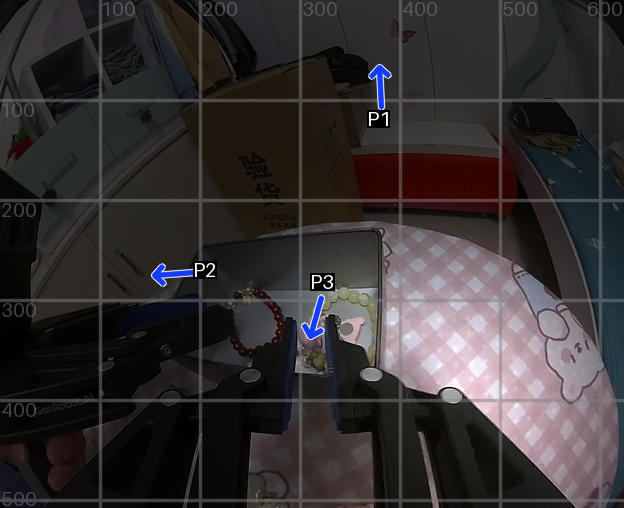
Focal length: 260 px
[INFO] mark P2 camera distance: 727 mm
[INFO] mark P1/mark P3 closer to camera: mark P3
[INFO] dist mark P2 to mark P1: 1339 mm
